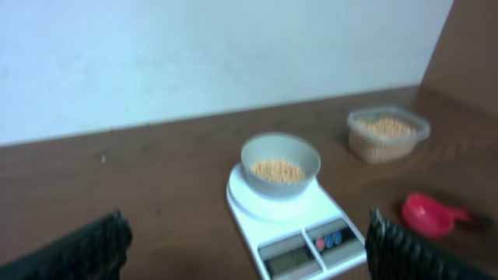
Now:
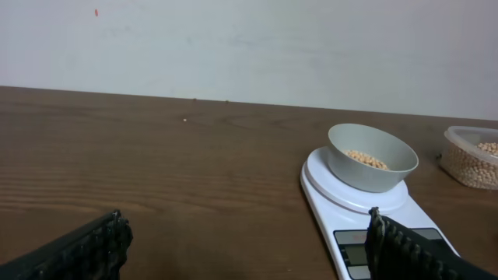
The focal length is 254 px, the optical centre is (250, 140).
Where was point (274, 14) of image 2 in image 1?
[174, 31]
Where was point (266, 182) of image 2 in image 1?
[195, 209]
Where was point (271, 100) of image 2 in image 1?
[193, 113]
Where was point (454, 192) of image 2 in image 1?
[360, 172]
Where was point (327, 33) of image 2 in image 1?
[232, 40]
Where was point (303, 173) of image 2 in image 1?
[228, 193]
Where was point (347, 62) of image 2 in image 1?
[258, 64]
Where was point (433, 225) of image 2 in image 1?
[342, 215]
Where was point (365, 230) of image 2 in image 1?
[285, 238]
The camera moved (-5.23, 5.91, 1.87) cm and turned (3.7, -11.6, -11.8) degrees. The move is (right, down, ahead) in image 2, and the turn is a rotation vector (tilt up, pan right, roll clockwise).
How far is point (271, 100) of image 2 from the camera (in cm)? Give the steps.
In image 1: (193, 113)
Lens distortion: small
Corrected for the turn = (193, 113) rotated by (-3.7, 11.6, 11.8) degrees = (250, 124)
Parallax in y = 124 - 100 = 24 px
Pixels from centre = 124 - 140 = -16 px
Depth = (focal length * move down - pixels from centre * move ahead) / parallax = (254 * 5.91 - (-16) * 1.87) / 24 = (1501.14 - (-29.92)) / 24 = 1531.06 / 24 = 63.8 cm
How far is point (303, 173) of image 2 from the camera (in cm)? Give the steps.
In image 1: (228, 193)
Lens distortion: small
Corrected for the turn = (228, 193) rotated by (-3.7, 11.6, 11.8) degrees = (267, 210)
Parallax in y = 210 - 173 = 37 px
Pixels from centre = 210 - 140 = 70 px
Depth = (focal length * move down - pixels from centre * move ahead) / parallax = (254 * 5.91 - 70 * 1.87) / 37 = (1501.14 - 130.9) / 37 = 1370.24 / 37 = 37.0 cm
